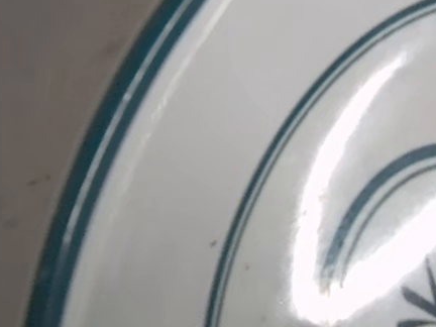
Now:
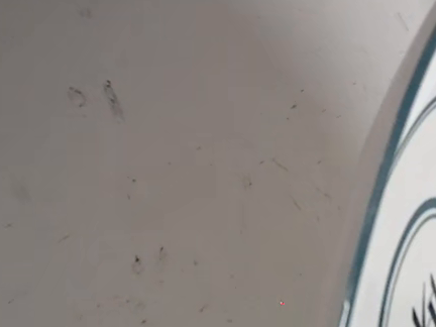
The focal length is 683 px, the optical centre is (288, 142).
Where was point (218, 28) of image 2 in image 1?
out of view
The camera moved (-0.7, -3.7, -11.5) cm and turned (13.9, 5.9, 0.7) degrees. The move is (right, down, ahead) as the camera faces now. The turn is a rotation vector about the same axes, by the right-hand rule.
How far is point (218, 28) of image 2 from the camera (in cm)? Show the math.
In image 1: out of view, so can't triangulate
Depth ≈ 21.7 cm
